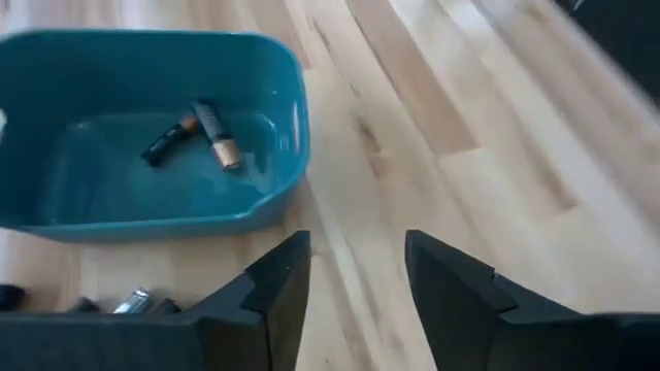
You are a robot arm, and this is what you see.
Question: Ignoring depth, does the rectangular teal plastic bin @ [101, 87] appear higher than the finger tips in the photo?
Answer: yes

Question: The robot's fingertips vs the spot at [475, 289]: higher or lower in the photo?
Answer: higher

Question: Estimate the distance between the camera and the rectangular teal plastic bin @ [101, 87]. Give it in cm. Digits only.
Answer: 20.5

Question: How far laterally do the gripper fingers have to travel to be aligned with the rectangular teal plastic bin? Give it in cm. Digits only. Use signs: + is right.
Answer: -15.3

